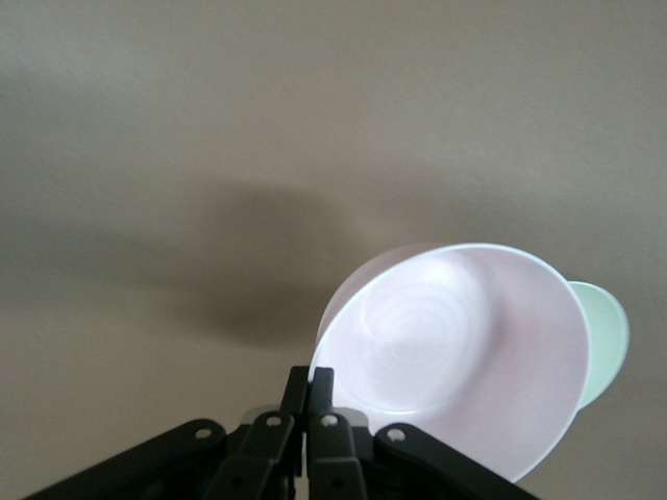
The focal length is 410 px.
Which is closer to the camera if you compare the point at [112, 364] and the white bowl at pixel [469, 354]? the white bowl at pixel [469, 354]
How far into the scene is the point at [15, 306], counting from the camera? That's 27.1 centimeters.
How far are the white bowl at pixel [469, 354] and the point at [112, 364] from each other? Best guess: 24.8 centimeters.
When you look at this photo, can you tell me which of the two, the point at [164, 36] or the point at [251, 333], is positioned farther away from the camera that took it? The point at [251, 333] sits farther back.
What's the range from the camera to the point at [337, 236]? 29.0 centimeters.
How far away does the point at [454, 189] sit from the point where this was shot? Its depth is about 29.2 centimeters.
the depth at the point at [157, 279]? I'd estimate 28.0 centimeters.
